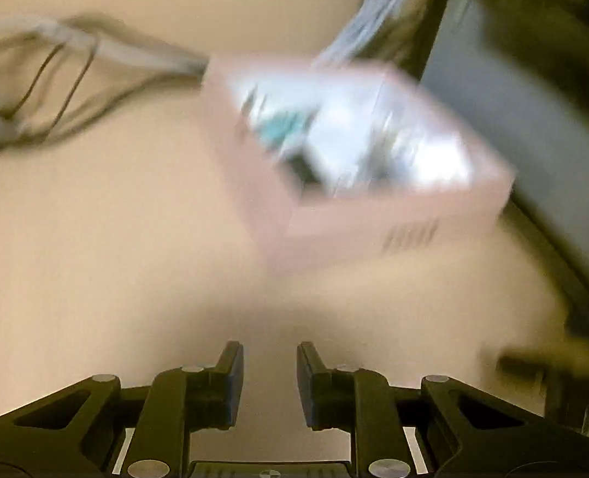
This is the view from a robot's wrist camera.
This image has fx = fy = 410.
**Question:** Who's farther from the camera here, the spot at pixel (586, 184) or the spot at pixel (260, 330)?
Options: the spot at pixel (586, 184) | the spot at pixel (260, 330)
**Answer:** the spot at pixel (586, 184)

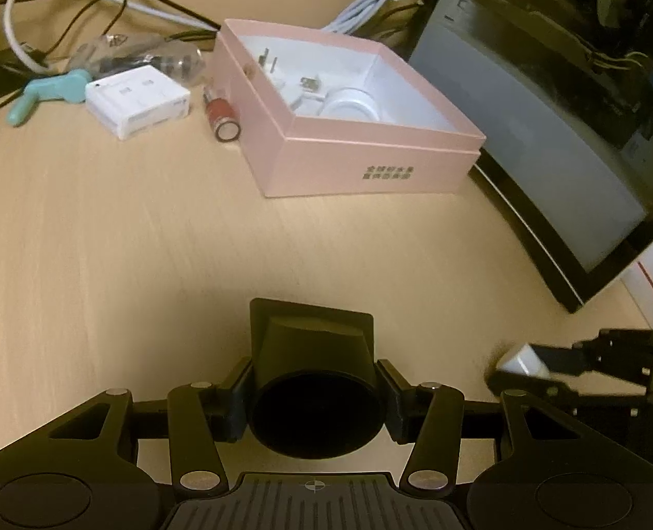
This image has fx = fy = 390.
**Question:** Who's farther from the camera here, the spot at pixel (583, 412) or the spot at pixel (191, 435)?
Options: the spot at pixel (191, 435) | the spot at pixel (583, 412)
**Answer:** the spot at pixel (583, 412)

